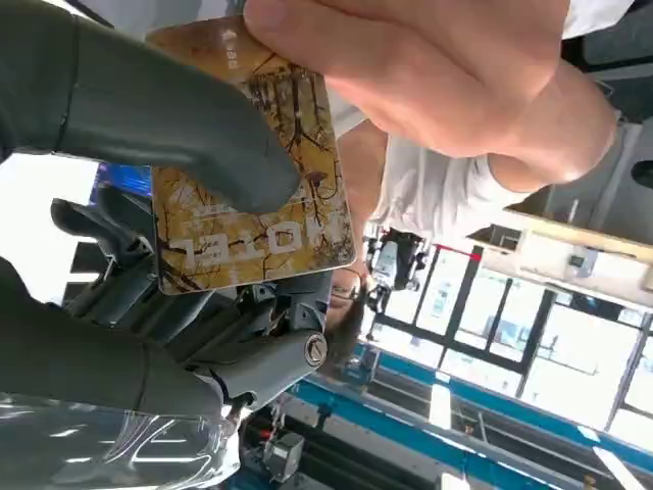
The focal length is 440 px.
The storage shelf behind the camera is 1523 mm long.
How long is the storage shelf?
The storage shelf is 1523 mm long.
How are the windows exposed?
Very bright, overexposed.
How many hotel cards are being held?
One.
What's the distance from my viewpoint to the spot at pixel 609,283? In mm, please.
approximately 2446mm
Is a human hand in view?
Yes, at the top.
